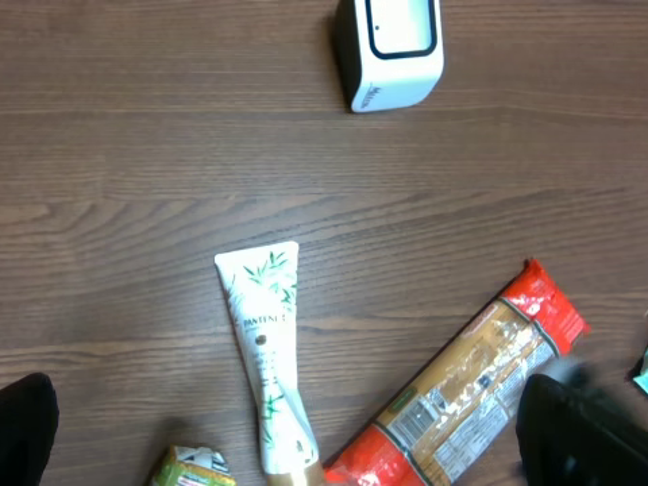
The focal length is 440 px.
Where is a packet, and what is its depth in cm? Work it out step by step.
Position in the image: (423, 440)
Edge pixels: (427, 365), (497, 434)
Apparent size = sqrt((497 - 427)^2 + (434 - 365)^2) = 98 px
Real size: about 9.5 cm
Distance from the camera = focal length * real size / apparent size = 440 * 9.5 / 98 = 42.7 cm
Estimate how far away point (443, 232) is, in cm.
45.7
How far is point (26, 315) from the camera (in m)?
0.365
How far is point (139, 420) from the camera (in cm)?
36.7
